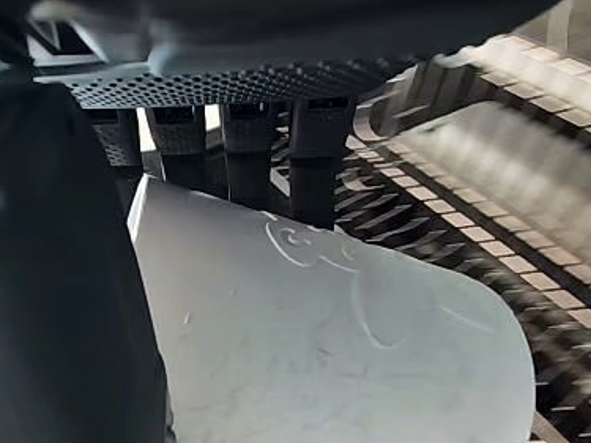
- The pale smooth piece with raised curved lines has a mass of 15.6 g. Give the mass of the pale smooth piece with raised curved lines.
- The pale smooth piece has a mass of 15.6 g.
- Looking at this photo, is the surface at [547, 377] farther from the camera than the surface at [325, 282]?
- yes
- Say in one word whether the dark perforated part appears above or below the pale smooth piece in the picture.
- Above
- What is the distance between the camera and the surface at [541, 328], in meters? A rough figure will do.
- about 0.42 m
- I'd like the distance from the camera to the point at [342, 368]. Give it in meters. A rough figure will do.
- about 0.10 m
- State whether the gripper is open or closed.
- Can't tell from this view
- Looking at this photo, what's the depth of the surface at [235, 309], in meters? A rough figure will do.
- about 0.10 m
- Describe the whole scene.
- This is a close-up, partly blurred view with a smooth, pale grey-white piece that has a rounded edge and raised curved lines on it. There are also dark parts, some with a perforated texture, and a surface with a repeating pattern of light and dark bands.
